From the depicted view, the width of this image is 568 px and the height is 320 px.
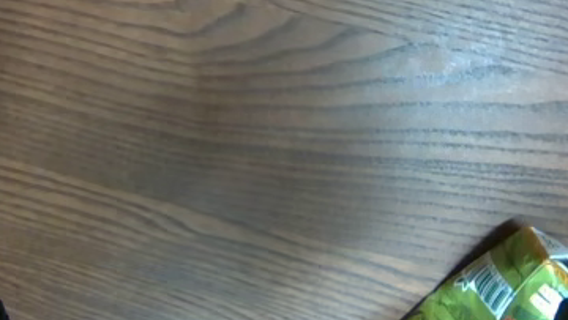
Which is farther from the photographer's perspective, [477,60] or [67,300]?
[67,300]

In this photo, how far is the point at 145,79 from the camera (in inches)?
11.64

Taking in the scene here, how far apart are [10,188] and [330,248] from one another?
201 millimetres

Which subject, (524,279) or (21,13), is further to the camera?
(21,13)

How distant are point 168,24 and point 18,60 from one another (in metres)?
0.096

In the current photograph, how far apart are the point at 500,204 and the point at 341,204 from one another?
0.287ft

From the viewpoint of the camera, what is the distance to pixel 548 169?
0.281 metres

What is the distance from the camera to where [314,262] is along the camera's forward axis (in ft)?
0.990

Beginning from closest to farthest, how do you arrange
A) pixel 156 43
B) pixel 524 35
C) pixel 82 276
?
pixel 524 35
pixel 156 43
pixel 82 276

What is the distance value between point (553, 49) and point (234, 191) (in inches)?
7.47

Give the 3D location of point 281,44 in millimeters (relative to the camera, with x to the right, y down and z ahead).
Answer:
(-2, -64, 285)

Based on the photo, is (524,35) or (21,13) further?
(21,13)

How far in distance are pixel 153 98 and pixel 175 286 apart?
11.4cm

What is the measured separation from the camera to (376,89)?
284mm

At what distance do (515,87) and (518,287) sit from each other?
104 millimetres

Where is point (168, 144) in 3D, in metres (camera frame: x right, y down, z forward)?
(-0.068, -0.009, 0.300)

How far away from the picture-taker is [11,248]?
0.320 m

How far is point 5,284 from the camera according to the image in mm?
325

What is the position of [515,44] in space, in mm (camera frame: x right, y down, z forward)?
(123, -61, 273)

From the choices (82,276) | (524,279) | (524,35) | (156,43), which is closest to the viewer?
(524,279)

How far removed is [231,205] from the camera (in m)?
0.302

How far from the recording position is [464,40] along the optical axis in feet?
0.903

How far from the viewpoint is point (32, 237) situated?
318mm
